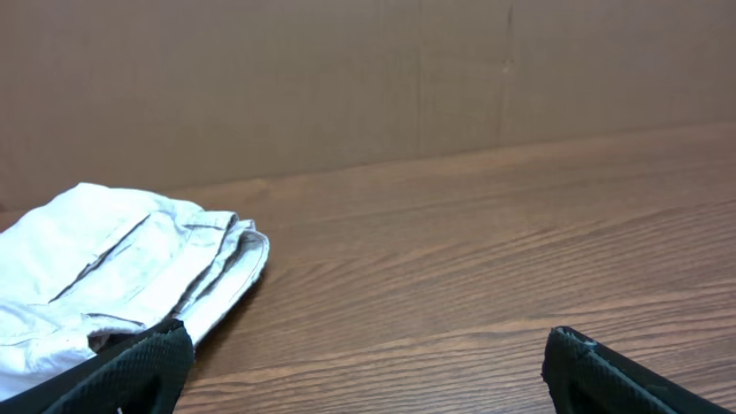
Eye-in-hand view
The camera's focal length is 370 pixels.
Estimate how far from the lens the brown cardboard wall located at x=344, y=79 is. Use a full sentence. In this image, the depth of the brown cardboard wall located at x=344, y=79 is roughly 0.566 m.
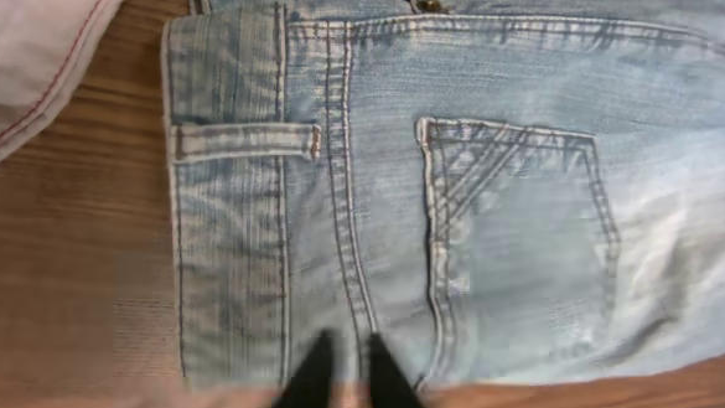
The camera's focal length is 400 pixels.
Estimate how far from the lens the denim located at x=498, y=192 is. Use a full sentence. In this image, the depth of the denim located at x=498, y=192 is roughly 0.224 m.
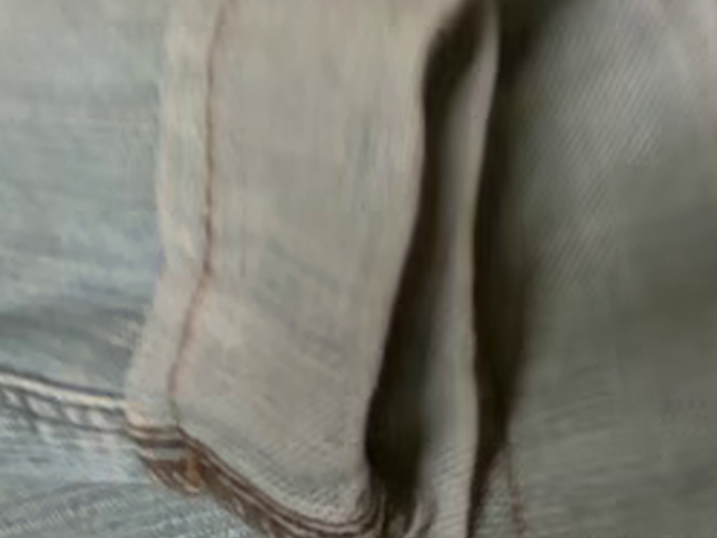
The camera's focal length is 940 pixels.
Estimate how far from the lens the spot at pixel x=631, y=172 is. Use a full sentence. In this image, the depth of the spot at pixel x=631, y=172 is roughly 0.114 m.
